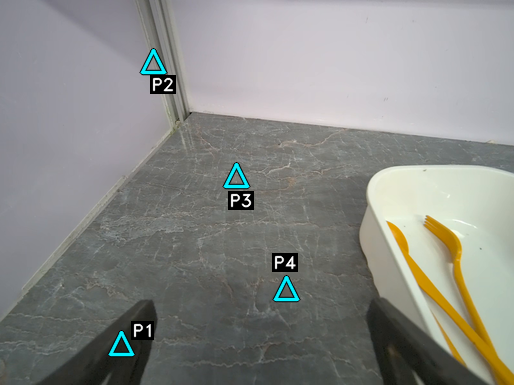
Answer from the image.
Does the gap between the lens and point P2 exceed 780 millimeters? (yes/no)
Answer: no
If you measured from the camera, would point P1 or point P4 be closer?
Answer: point P1
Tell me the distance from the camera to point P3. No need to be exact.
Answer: 306 millimeters
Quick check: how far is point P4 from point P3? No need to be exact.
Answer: 159 millimeters
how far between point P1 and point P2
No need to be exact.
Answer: 429 millimeters
